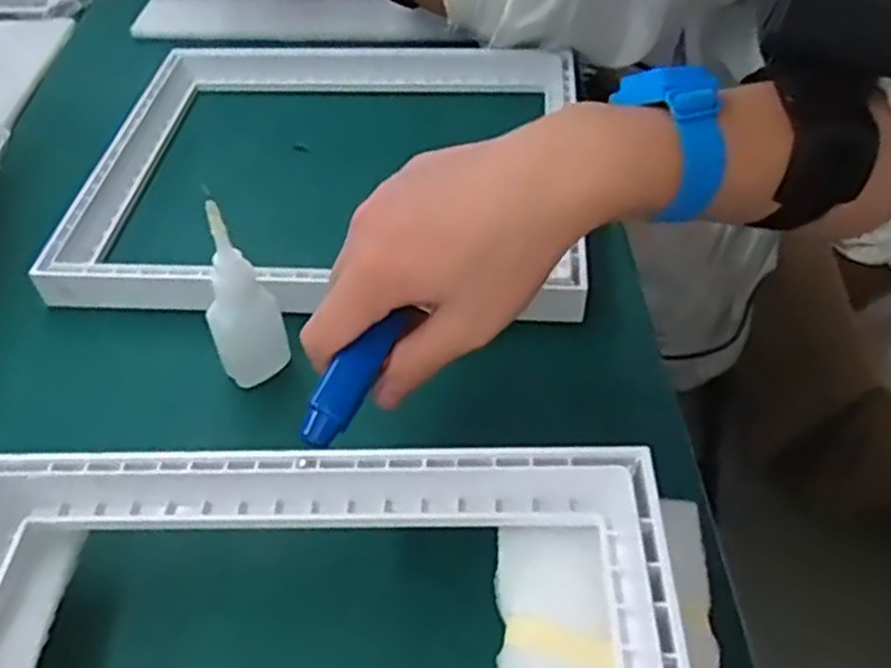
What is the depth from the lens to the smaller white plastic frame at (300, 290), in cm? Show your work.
Opposite edges: (30, 266), (587, 283)
Physical size across the line of sight ≈ 39.7 cm
Apparent size = √((587 − 30)² + (283 − 266)²) = 557 px
Focal length ≈ 800 px
Depth = focal length × physical size / apparent size = 800 × 39.7 / 557 = 57.0 cm
